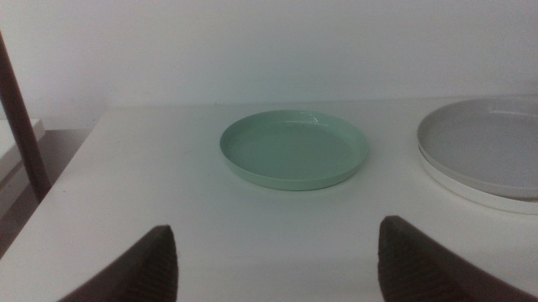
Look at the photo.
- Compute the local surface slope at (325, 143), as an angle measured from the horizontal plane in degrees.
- 1 deg
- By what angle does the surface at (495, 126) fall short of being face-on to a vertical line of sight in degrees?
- 0 deg
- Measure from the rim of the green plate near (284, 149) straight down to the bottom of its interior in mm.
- 15 millimeters
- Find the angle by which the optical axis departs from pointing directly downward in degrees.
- 61 deg
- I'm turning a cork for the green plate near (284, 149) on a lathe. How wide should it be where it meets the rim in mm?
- 181 millimeters
